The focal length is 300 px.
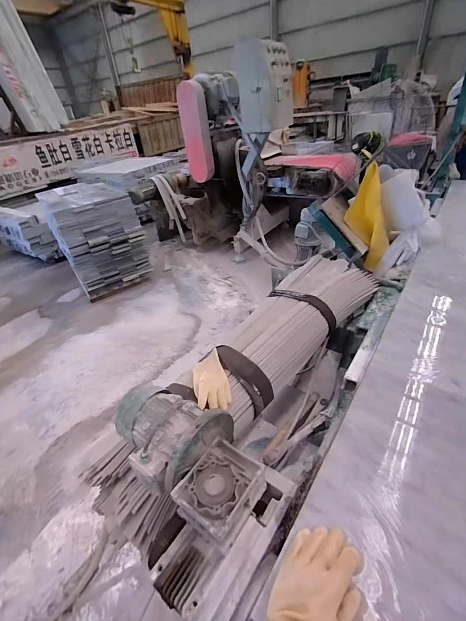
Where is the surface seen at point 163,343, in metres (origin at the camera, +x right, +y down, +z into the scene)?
(-0.523, 0.249, 2.233)

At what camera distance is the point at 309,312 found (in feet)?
3.616

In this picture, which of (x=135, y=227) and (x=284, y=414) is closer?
(x=284, y=414)

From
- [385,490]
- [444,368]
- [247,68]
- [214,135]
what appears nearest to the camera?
[385,490]

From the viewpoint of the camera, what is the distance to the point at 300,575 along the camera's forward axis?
460 millimetres

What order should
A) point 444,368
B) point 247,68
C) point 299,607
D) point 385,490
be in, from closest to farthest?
point 299,607, point 385,490, point 444,368, point 247,68

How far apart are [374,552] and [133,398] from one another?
1.864 ft

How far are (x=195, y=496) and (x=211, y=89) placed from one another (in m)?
2.591

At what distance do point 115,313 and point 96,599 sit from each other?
1927mm

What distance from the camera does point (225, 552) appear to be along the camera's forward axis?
1.733ft

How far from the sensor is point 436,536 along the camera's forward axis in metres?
0.502

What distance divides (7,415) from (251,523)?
1843 mm

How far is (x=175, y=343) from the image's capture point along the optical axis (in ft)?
7.291

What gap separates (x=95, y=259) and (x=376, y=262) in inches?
84.50

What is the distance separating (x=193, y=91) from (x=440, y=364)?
2.329 meters

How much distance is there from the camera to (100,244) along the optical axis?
97.27 inches

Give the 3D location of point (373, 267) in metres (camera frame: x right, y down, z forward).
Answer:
(0.689, -0.211, 1.451)

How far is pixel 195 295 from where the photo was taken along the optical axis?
266.6 cm

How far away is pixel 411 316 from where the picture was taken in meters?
1.022

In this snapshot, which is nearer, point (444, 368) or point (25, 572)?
point (444, 368)

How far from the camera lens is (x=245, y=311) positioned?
2.290 m

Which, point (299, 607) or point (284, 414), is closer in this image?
point (299, 607)

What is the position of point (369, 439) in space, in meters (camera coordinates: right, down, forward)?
(0.305, 0.288, 0.660)
